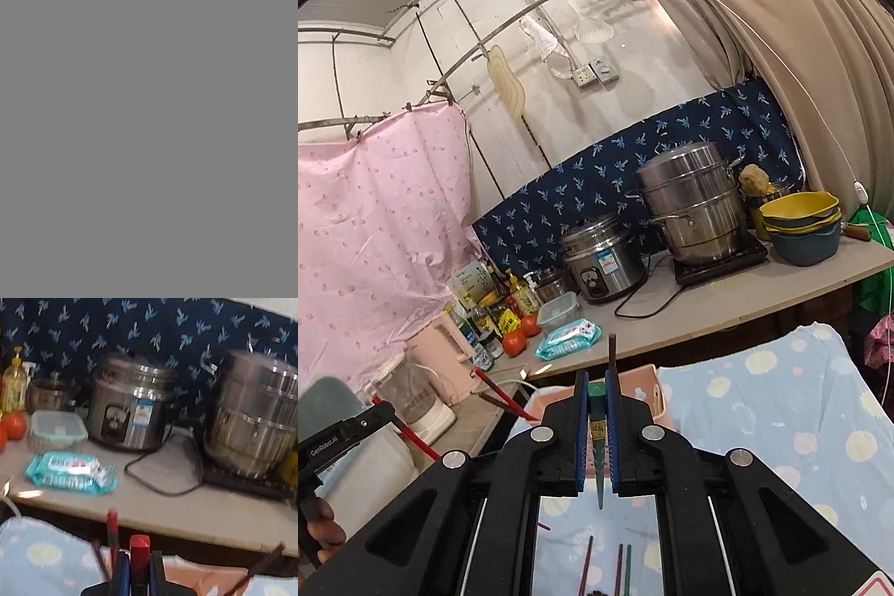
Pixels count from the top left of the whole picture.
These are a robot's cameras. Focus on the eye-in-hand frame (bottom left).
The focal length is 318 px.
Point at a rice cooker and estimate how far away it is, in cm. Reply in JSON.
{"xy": [130, 411], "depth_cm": 84.9}
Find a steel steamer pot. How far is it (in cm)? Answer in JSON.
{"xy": [260, 416], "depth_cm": 75.5}
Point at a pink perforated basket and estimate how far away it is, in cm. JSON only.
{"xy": [213, 586], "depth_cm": 39.7}
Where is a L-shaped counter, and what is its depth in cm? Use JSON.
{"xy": [179, 504], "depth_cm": 74.1}
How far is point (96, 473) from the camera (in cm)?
72.0
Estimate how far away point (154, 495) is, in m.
0.753
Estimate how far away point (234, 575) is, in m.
0.388
